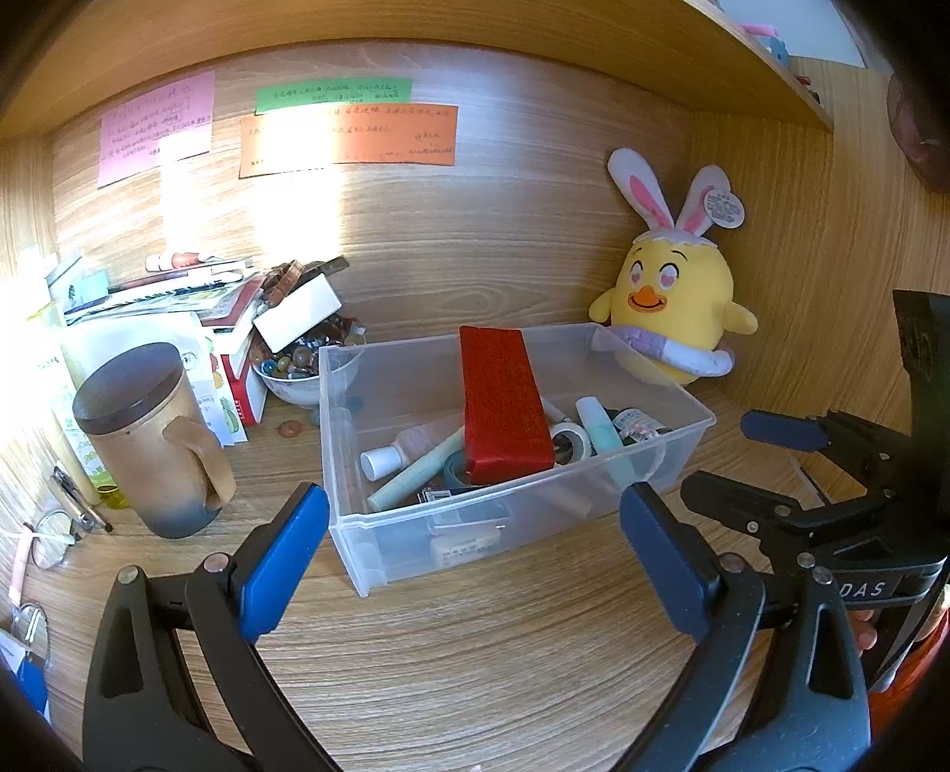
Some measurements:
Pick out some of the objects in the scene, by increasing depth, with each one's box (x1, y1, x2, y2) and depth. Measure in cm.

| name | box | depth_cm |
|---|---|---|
| red box | [460, 326, 555, 485] | 23.4 |
| green paper note | [256, 78, 412, 115] | 23.5 |
| tape roll | [442, 450, 472, 490] | 24.1 |
| white bottle | [575, 396, 623, 454] | 24.9 |
| orange paper note | [239, 103, 458, 178] | 25.3 |
| tape roll | [550, 422, 593, 463] | 25.6 |
| white bottle | [360, 415, 463, 481] | 26.3 |
| white box | [254, 274, 342, 353] | 27.2 |
| bowl | [254, 366, 320, 409] | 28.0 |
| clear plastic bin | [319, 323, 715, 596] | 29.2 |
| yellow plush toy | [589, 148, 758, 384] | 32.5 |

